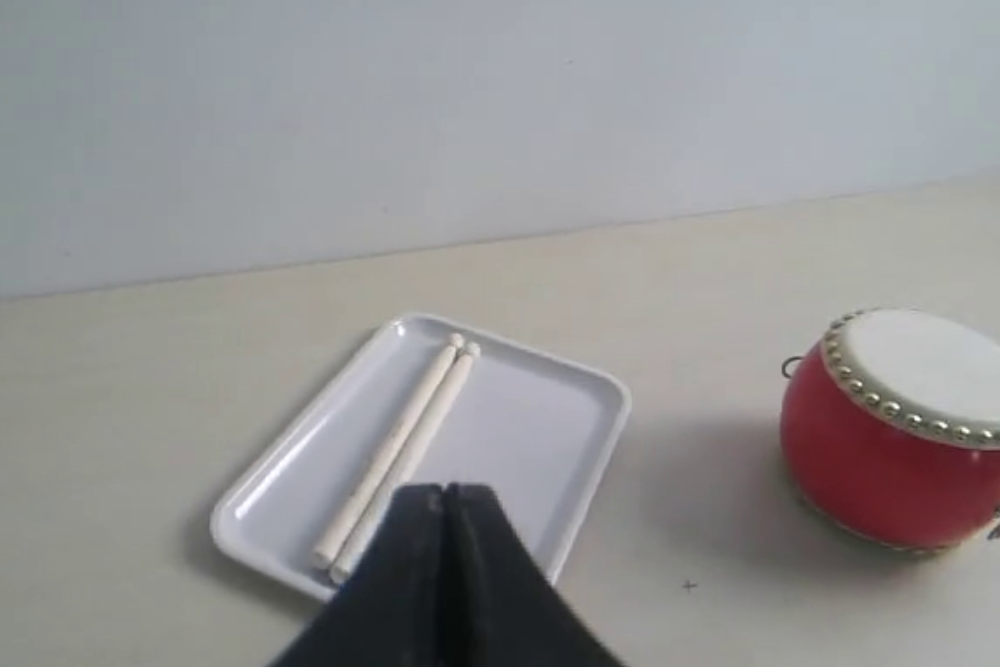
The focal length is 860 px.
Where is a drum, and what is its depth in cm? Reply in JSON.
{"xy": [894, 404], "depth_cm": 47.8}
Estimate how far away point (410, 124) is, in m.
0.693
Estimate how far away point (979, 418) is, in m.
0.466
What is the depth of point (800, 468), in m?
0.533
